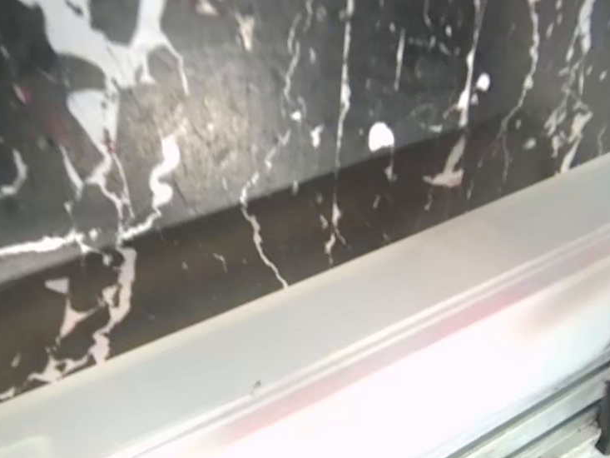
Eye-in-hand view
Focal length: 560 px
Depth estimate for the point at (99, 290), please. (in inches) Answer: Roughly 4.3 in.
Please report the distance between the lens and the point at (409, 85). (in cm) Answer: Somewhere near 13.3 cm.
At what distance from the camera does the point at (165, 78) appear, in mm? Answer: It's about 96 mm away.
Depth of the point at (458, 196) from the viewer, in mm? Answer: 165 mm, roughly.
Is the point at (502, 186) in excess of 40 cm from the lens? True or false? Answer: false
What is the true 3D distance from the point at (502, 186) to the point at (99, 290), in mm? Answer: About 120 mm, straight-line.
